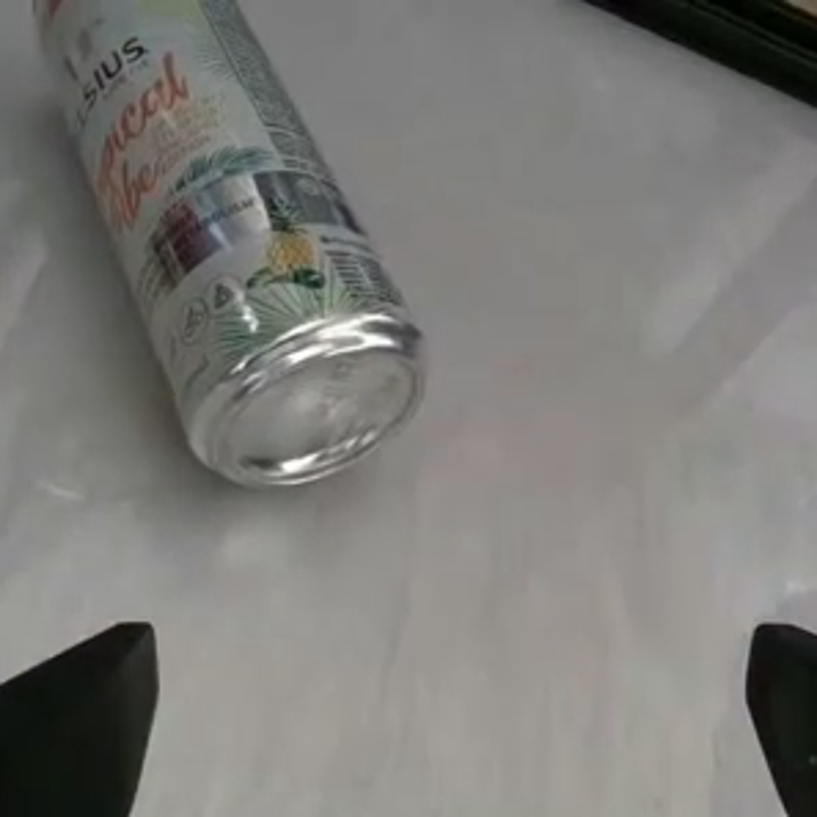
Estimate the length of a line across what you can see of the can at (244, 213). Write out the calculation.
Actual size ≈ 5.1 cm
Endpoints: (122, 261), (330, 181)
Size in pixels = √((330 - 122)² + (261 - 181)²) = 223 px
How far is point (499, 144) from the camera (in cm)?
35.1
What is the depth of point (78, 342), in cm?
22.8
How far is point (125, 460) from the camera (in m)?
0.214
